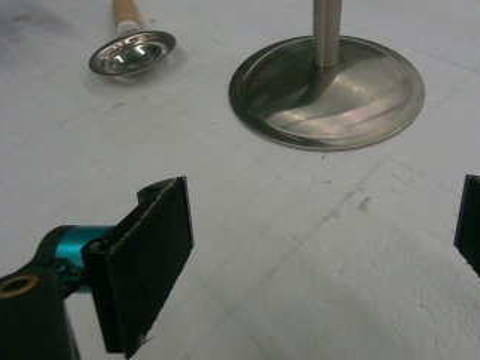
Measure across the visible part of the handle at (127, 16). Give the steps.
Real size ≈ 2.3 cm
Endpoints: (114, 18), (137, 15)
Size in the image = √((137 - 114)² + (18 - 15)²) = 23 px
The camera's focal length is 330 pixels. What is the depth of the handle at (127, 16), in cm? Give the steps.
Distance = focal length × real size / size in the image = 330 × 2.3 / 23 = 33.0 cm
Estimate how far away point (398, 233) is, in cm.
16.2
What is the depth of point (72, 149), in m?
0.219
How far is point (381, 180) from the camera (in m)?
0.184
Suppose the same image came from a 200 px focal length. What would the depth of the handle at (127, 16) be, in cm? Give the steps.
Distance = focal length × real size / size in the image = 200 × 2.3 / 23 = 20.0 cm
